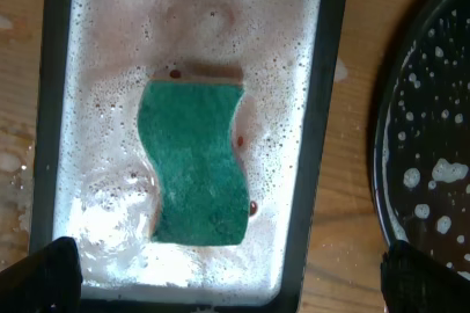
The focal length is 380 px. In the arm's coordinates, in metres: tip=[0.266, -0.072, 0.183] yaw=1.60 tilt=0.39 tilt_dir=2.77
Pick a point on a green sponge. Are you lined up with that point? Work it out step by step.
Green sponge: at (186, 109)
Going straight down, the gripper lands at: (193, 151)
Error right in the image: about -0.004 m
Error up in the image: about 0.029 m
Image right, in the arm's axes = (cos(yaw), sin(yaw)) = (cos(1.60), sin(1.60)) = (-0.029, 1.000)
Image up, in the arm's axes = (-sin(yaw), cos(yaw)) = (-1.000, -0.029)
Move = error right * image right + error up * image up = -0.004 * (-0.029, 1.000) + 0.029 * (-1.000, -0.029) = (-0.029, -0.005) m
New position = tip + move = (0.266, -0.072) + (-0.029, -0.005) = (0.237, -0.077) m
Distance to move = sqrt((-0.029)^2 + (-0.005)^2) = 0.029 m
Lined up (within 0.02 m)? 0.029 >= 0.02, so no
